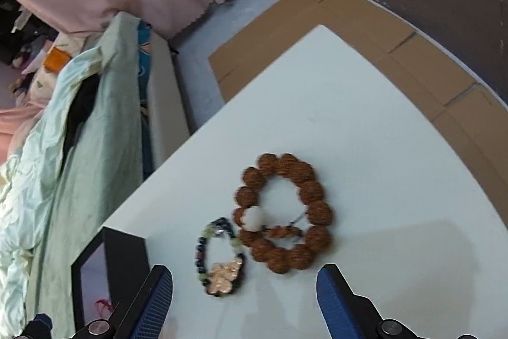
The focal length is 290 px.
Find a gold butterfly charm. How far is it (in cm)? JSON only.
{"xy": [223, 275], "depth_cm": 23.6}
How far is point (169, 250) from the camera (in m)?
0.301
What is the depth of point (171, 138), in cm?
83.3
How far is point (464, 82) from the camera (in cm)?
50.9
